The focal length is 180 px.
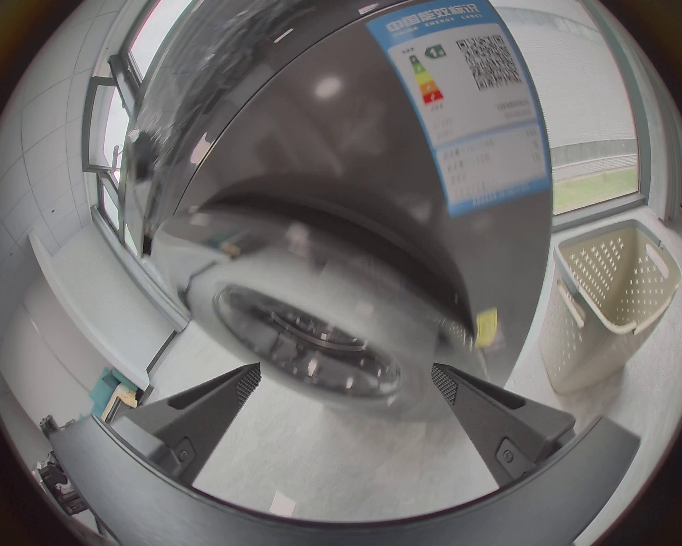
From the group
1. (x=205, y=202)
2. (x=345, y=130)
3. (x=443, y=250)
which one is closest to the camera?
(x=345, y=130)

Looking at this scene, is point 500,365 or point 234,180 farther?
point 500,365

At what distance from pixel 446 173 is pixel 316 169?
0.08 meters

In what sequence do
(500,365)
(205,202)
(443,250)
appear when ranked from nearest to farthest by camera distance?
(443,250)
(205,202)
(500,365)

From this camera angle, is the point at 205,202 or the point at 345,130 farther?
the point at 205,202

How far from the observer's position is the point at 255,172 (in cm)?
11.4

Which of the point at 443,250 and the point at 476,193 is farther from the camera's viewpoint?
the point at 443,250

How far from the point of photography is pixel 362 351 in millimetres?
396

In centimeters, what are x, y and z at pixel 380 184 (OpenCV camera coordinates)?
(2.3, -5.2, 10.1)

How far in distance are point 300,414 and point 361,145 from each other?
88.1 cm

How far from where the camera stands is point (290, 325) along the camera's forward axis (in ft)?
1.38

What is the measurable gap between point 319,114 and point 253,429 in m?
1.09

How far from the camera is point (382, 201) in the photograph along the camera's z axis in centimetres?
10.8

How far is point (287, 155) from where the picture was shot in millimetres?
102

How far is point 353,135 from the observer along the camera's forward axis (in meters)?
0.09

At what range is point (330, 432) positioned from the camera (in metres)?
0.53

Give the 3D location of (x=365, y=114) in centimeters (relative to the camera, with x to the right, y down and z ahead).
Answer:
(1.3, -8.2, 7.7)

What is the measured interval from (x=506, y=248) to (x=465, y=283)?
0.133ft

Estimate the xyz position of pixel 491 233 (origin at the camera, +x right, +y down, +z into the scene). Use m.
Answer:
(0.096, -0.025, 0.097)

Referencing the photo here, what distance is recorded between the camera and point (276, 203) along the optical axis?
0.13 m

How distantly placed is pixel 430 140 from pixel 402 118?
0.061 ft

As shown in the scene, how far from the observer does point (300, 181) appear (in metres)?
0.11

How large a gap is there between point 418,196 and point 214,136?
148 mm
